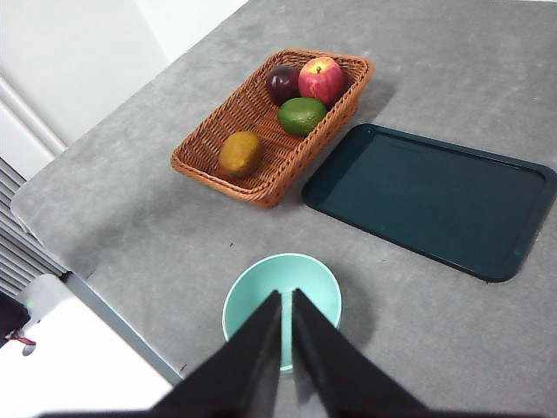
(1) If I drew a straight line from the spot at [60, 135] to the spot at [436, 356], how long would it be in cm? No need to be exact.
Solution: 145
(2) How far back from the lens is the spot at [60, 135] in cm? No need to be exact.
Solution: 142
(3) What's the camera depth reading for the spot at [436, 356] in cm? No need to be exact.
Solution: 36
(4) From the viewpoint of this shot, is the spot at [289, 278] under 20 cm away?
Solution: No
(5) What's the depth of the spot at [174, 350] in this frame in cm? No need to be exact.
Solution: 45
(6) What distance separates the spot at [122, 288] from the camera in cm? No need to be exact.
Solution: 53
